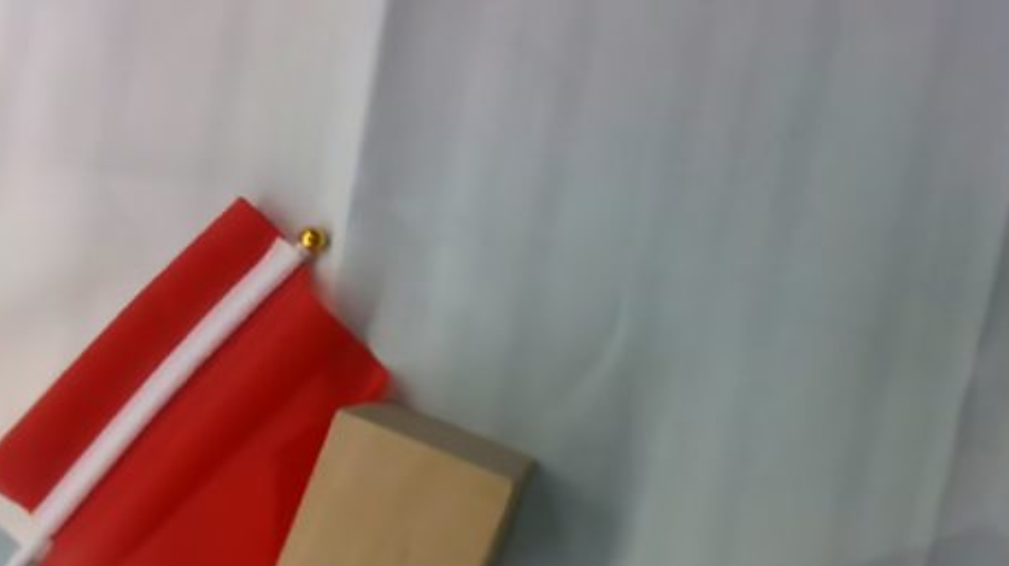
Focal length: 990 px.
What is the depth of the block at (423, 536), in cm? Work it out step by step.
Physical size ≈ 5.8 cm
Edges: (308, 489), (490, 563)
Size in the image = √((490 - 308)² + (563 - 489)²) = 196 px
Depth = focal length · physical size / size in the image = 990 · 5.8 / 196 = 29.3 cm
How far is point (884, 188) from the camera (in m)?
0.333
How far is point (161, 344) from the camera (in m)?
0.353
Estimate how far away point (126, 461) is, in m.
0.358
